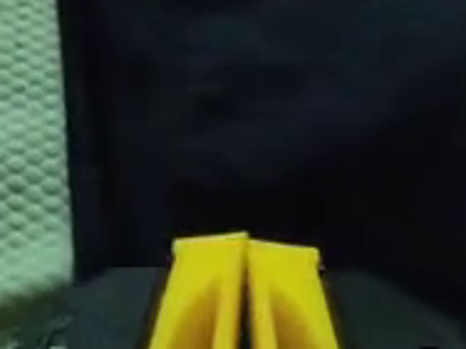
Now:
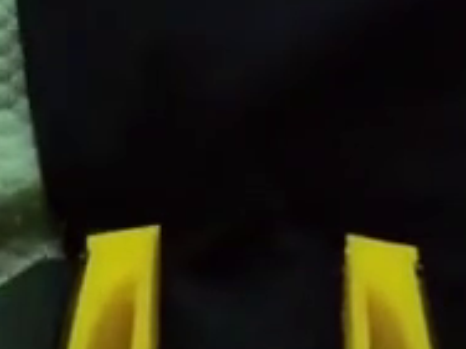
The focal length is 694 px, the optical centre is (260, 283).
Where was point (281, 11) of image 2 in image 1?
[269, 170]
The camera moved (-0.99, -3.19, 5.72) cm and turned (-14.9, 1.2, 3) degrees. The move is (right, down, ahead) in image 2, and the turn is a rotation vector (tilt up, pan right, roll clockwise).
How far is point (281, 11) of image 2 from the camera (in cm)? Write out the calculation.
In image 1: (269, 170)
Lens distortion: too large to triangulate
Estimated depth: about 15.1 cm
